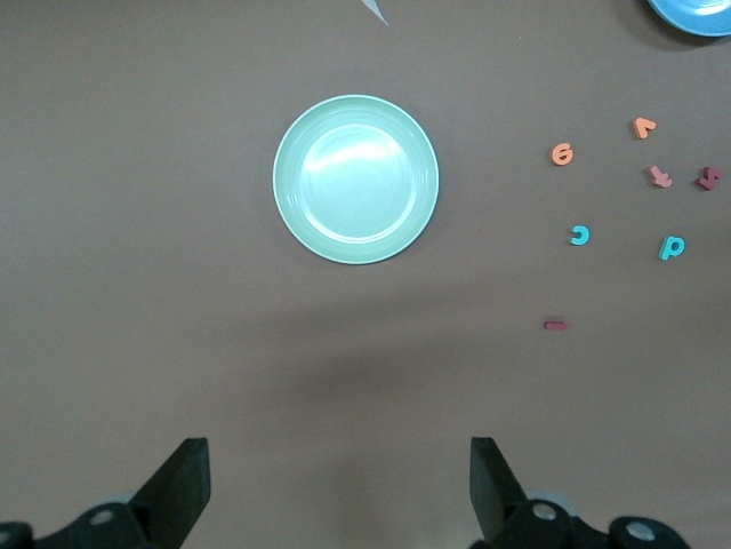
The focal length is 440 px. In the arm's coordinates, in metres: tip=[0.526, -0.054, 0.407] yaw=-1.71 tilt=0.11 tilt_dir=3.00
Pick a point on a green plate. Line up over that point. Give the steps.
Green plate: pixel (356, 172)
Spot straight below the gripper: (360, 264)
Offset right in the picture ≈ -0.002 m
Offset up in the picture ≈ 0.114 m
Picture right, in the arm's axes = (cos(yaw), sin(yaw)) = (cos(-1.71), sin(-1.71)) = (-0.139, -0.990)
Picture up, in the arm's axes = (-sin(yaw), cos(yaw)) = (0.990, -0.139)
Move = offset right × picture right + offset up × picture up = -0.002 × (-0.139, -0.990) + 0.114 × (0.990, -0.139) = (0.113, -0.014) m
Goal = tip + move = (0.526, -0.054) + (0.113, -0.014) = (0.639, -0.068) m
Length of the move = √(0.113² + (-0.014)²) = 0.114 m
Lined up before moving (within 0.02 m)? 0.114 ≥ 0.02, so no
